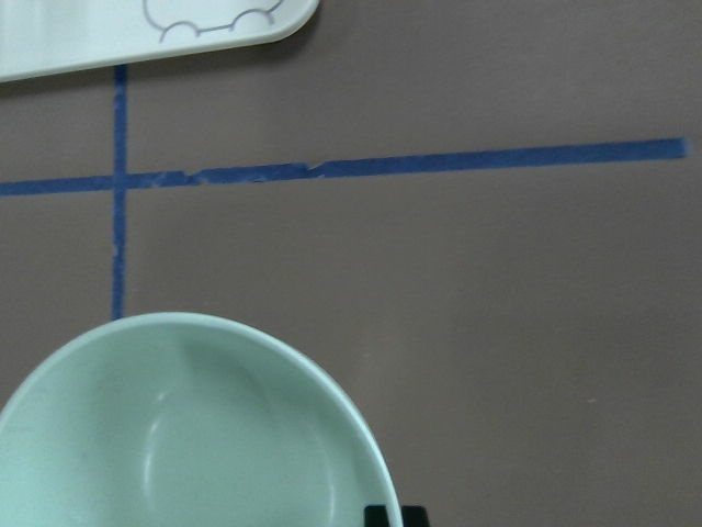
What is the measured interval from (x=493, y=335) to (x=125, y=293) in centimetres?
22.8

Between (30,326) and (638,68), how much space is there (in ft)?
1.309

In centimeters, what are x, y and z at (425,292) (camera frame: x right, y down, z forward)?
(4.0, 1.7, 27.6)

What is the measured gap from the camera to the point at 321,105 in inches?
11.69

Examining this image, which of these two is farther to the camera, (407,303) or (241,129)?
(241,129)

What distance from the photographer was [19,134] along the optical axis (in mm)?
354

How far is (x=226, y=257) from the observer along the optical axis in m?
0.308

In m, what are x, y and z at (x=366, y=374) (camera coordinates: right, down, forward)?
(0.008, 0.063, 0.282)

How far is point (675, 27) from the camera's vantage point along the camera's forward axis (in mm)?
251

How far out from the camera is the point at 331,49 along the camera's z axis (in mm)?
297

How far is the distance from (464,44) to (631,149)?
103 millimetres

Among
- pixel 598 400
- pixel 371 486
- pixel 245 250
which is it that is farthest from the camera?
pixel 245 250

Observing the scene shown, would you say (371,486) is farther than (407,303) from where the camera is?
No

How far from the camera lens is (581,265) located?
0.256 meters

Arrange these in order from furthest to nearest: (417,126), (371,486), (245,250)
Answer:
(245,250), (417,126), (371,486)

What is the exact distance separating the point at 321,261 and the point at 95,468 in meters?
0.151

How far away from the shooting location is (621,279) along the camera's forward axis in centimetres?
25.1

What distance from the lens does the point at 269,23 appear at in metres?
0.303

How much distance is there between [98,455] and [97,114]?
23.9 cm

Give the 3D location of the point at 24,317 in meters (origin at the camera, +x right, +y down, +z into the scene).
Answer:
(-0.223, 0.038, 0.345)

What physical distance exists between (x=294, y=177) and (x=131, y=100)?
0.128 metres

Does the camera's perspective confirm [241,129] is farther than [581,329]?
Yes

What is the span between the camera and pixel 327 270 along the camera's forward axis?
11.45 inches
